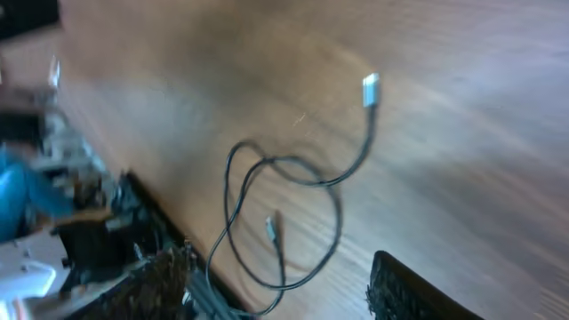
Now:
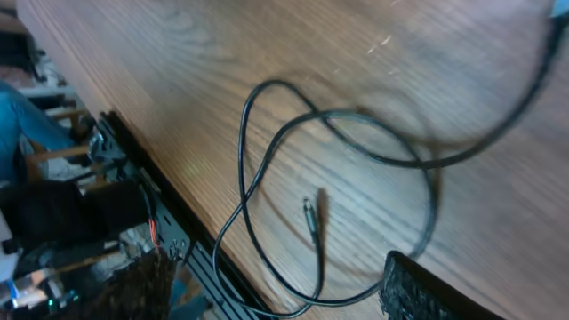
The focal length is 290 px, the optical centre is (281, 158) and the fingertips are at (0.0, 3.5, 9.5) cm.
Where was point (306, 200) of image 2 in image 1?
[268, 219]
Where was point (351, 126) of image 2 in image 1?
[288, 167]
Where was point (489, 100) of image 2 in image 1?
[352, 146]
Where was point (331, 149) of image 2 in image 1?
[279, 183]
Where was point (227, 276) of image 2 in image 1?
[217, 288]
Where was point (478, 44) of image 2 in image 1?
[344, 117]
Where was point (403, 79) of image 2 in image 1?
[313, 137]
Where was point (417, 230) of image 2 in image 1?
[332, 228]
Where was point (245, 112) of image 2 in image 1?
[227, 164]
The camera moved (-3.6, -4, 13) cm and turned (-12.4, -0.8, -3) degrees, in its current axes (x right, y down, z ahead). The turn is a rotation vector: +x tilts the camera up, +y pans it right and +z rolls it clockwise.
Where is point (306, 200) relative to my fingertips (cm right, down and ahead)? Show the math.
Match in image 1: (268, 219)
Lens distortion: small
With the camera's turn undone = (268, 219) rotated by (12.4, 0.8, 3) degrees = (271, 155)
Disparity in y = 155 - 200 = -45 px
Pixels from centre = 155 - 158 = -3 px
Depth = (focal length × move down - pixels from centre × move ahead) / disparity = (290 × (-4) - (-3) × 13) / (-45) = (-1160 - (-39)) / (-45) = -1121 / (-45) = 24.9 cm
Right of the camera = (x - centre x) × depth / focal length = (306 - 281) × 24.9 / 290 = 2.1 cm
Down from the camera = (y - centre y) × depth / focal length = (200 - 158) × 24.9 / 290 = 3.6 cm
From the fingertips = (right, down, depth) - fingertips = (2.1, 3.6, 24.9) - (0.0, 3.5, 9.5) = (2.1, 0.1, 15.4) cm
Would the fingertips close on that exact spot? no
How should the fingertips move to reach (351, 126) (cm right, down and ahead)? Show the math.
Match in image 1: (288, 167)
Lens distortion: small
With the camera's turn undone = (288, 167) rotated by (12.4, 0.8, 3) degrees = (293, 104)
Disparity in x = 293 - 351 = -58 px
Pixels from centre = 293 - 281 = 12 px
Depth = (focal length × move right - pixels from centre × move ahead) / disparity = (290 × (-3.6) - 12 × 13) / (-58) = (-1044 - 156) / (-58) = -1200 / (-58) = 20.7 cm
Right of the camera = (x - centre x) × depth / focal length = (351 - 281) × 20.7 / 290 = 5.0 cm
Down from the camera = (y - centre y) × depth / focal length = (126 - 158) × 20.7 / 290 = -2.3 cm
From the fingertips = (right, down, depth) - fingertips = (5.0, -2.3, 20.7) - (0.0, 3.5, 9.5) = (5.0, -5.8, 11.2) cm
Would the fingertips close on that exact spot? no
